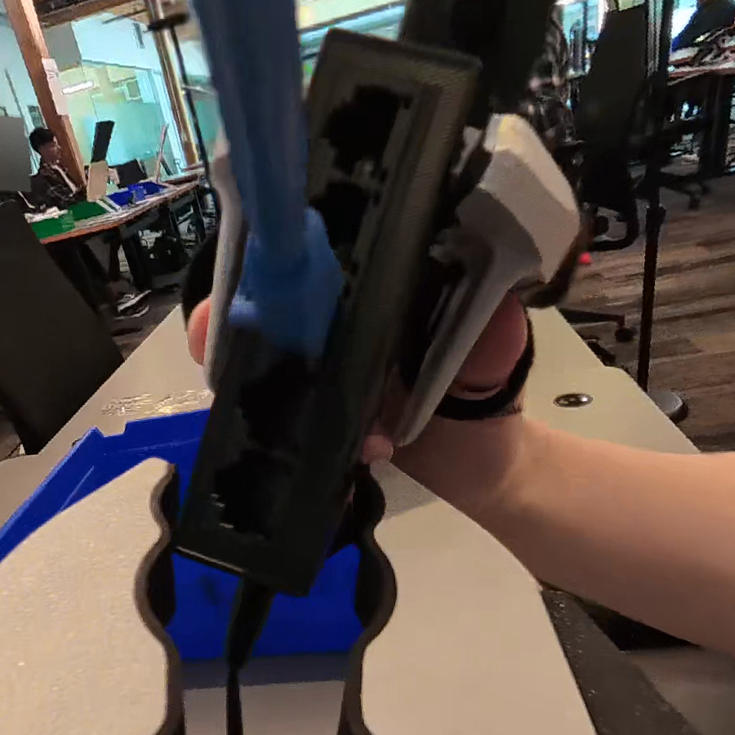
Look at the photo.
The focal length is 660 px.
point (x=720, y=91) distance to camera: 483.5 cm
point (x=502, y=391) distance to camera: 20.6 cm
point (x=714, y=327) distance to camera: 277.4 cm
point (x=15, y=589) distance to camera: 8.0 cm
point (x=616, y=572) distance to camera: 28.8 cm
